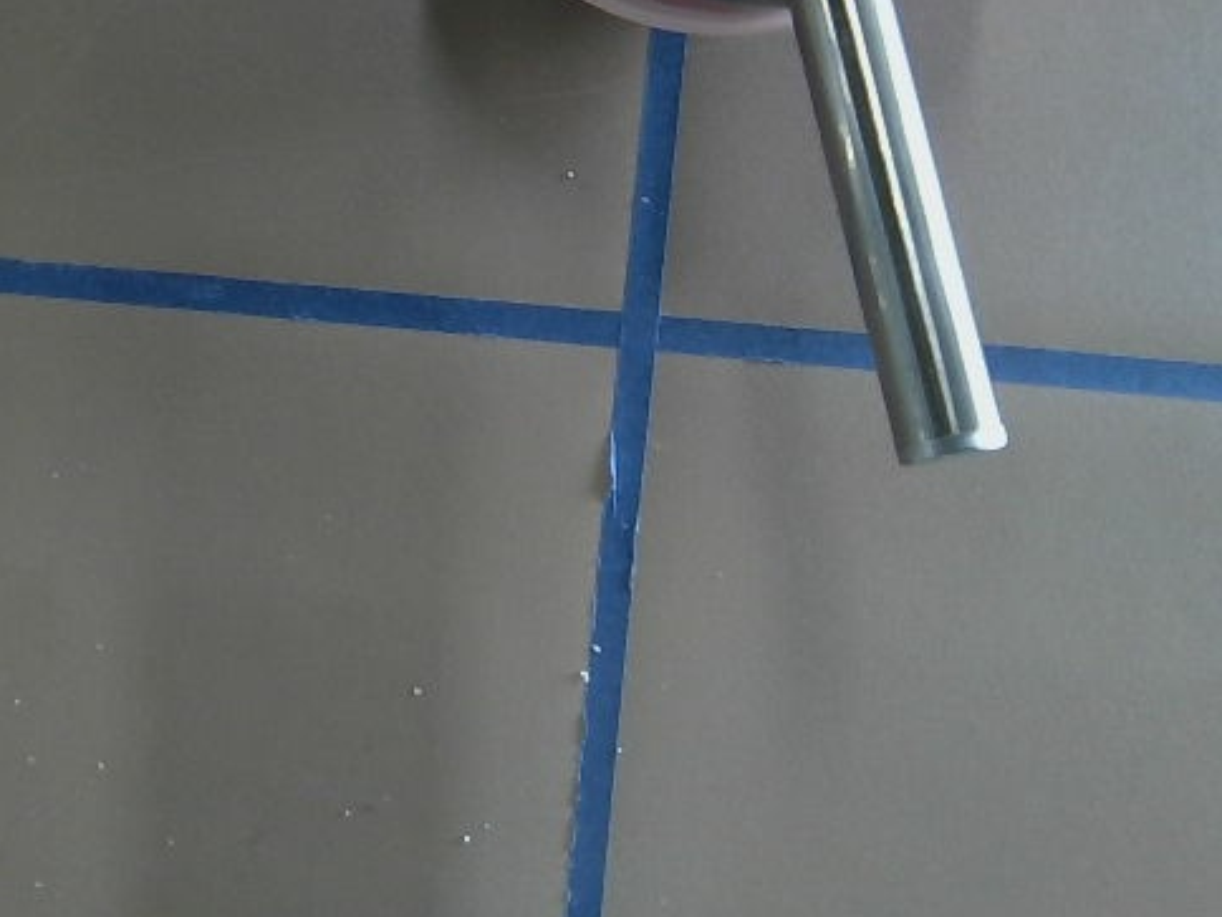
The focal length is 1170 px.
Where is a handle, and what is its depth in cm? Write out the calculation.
Position in the image: (874, 135)
Edge pixels: (842, 222), (940, 197)
Size in the image = √((940 − 842)² + (222 − 197)²) = 101 px
Actual size ≈ 1.8 cm
Distance = focal length × actual size ÷ size in the image = 1170 × 1.8 ÷ 101 = 20.9 cm
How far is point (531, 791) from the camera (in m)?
0.322
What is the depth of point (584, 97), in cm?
32.0
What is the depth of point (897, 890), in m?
0.319
